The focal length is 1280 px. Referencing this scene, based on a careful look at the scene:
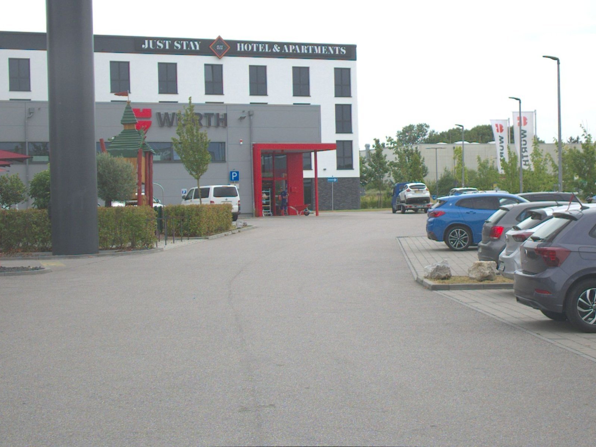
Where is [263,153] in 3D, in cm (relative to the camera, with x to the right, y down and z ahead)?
(-206, -414, 7610)

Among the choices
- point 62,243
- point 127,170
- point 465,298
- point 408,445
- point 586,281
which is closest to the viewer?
point 408,445

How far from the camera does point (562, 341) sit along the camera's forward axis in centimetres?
1403

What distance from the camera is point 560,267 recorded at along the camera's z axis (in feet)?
48.0

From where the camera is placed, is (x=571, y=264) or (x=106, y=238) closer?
(x=571, y=264)

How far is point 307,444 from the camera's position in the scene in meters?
8.17

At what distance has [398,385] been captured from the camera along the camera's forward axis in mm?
10835

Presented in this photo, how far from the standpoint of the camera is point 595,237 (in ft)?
48.1

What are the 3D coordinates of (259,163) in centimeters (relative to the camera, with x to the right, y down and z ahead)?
(-230, -354, 7612)

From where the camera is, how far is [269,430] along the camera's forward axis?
8628mm

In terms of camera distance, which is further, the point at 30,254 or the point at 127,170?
the point at 127,170

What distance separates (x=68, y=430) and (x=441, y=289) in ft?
44.7

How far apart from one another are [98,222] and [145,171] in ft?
31.4

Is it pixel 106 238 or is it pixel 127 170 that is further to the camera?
pixel 127 170

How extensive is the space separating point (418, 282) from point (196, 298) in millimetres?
5191

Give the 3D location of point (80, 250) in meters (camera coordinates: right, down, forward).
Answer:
(-5.66, 0.71, 33.26)

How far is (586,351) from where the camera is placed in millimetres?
13062

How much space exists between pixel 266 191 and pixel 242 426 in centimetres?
6747

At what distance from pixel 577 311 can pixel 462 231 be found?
19485mm

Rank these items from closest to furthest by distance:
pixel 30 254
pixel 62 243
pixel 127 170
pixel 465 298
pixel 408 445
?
1. pixel 408 445
2. pixel 465 298
3. pixel 30 254
4. pixel 62 243
5. pixel 127 170

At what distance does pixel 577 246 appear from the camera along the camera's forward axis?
1464cm

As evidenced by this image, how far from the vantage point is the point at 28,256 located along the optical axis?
31.7m

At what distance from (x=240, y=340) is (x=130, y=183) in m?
28.0
